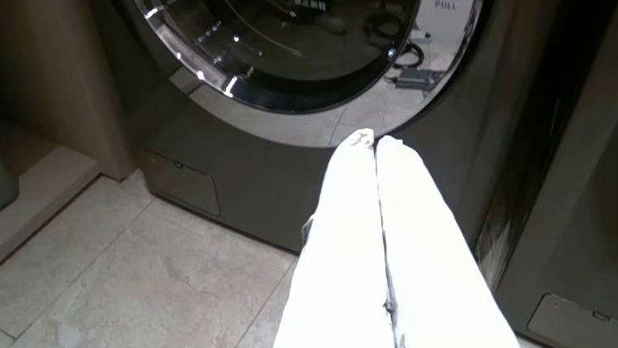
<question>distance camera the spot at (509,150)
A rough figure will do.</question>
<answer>about 69 centimeters</answer>
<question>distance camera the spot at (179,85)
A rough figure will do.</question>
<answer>about 81 centimeters</answer>
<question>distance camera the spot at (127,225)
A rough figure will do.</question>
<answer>about 109 centimeters</answer>
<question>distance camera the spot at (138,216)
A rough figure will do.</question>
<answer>about 111 centimeters</answer>
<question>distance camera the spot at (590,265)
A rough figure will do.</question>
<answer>about 70 centimeters</answer>
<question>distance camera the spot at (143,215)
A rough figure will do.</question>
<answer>about 111 centimeters</answer>
